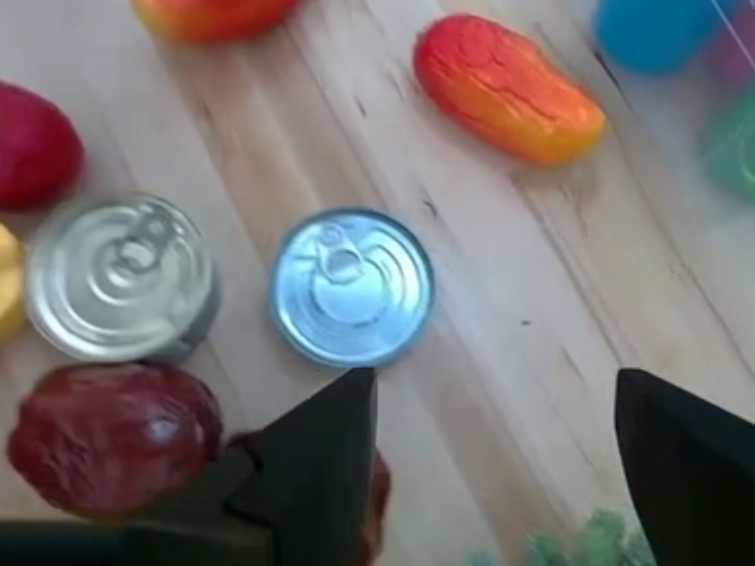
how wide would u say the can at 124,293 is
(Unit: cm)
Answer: 8.7
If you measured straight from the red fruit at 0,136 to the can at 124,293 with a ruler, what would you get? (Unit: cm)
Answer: 9.6
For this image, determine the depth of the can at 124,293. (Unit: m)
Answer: 0.308
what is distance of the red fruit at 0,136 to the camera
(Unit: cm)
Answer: 30.5
